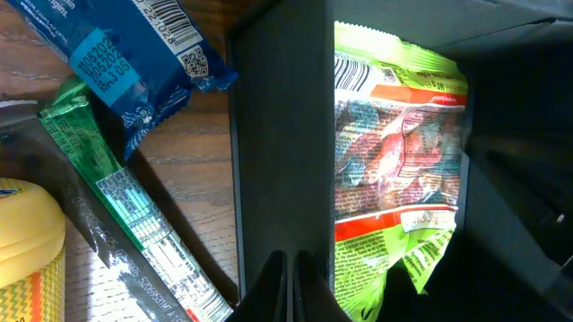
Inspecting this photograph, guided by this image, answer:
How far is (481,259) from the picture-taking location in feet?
0.76

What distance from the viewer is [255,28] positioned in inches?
4.59

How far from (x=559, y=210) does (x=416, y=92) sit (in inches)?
3.61

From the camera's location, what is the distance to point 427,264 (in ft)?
0.60

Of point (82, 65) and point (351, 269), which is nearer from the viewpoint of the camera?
point (82, 65)

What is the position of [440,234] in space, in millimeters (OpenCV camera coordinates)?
(99, 47, 185)

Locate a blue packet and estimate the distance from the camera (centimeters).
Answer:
[125, 54], 8.8 centimeters

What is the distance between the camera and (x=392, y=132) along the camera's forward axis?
159 millimetres

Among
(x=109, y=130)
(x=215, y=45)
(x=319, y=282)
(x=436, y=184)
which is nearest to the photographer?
(x=319, y=282)

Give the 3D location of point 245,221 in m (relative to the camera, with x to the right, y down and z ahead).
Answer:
(-0.021, 0.031, 0.149)

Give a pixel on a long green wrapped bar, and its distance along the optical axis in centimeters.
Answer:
(117, 206), 11.0 centimeters

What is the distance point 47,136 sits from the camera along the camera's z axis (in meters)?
0.10

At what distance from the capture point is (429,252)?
182mm

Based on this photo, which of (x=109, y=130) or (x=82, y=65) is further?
(x=109, y=130)

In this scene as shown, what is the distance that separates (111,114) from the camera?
0.11 m

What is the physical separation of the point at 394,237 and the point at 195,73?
0.435 feet

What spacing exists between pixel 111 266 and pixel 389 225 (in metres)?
0.14

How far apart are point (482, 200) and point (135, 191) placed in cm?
24.1

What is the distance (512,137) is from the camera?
0.515 ft
